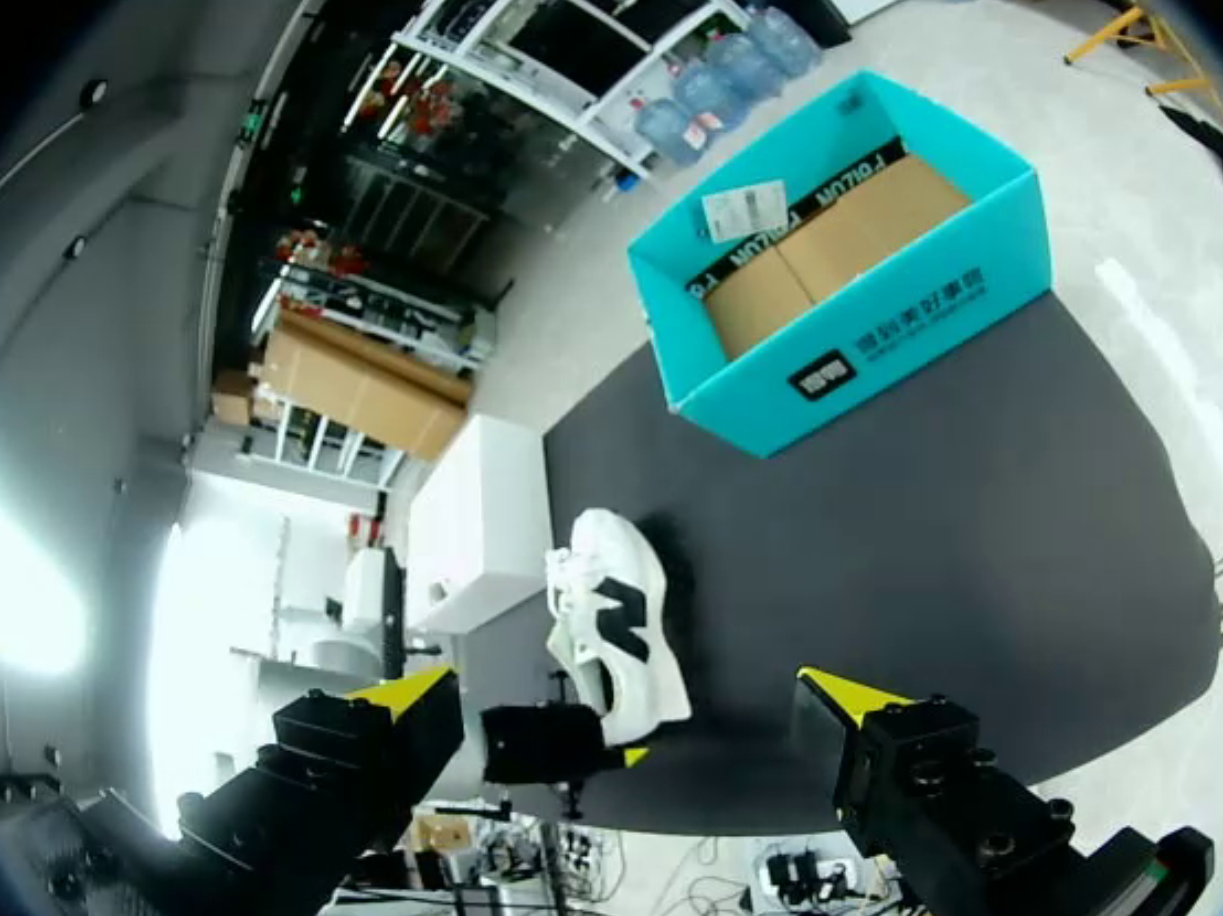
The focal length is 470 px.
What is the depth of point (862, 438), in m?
0.43
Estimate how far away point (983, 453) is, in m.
0.33
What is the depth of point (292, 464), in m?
4.34
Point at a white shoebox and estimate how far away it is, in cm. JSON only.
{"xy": [477, 530], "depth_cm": 70.8}
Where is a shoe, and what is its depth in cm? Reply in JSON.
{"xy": [610, 647], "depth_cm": 46.4}
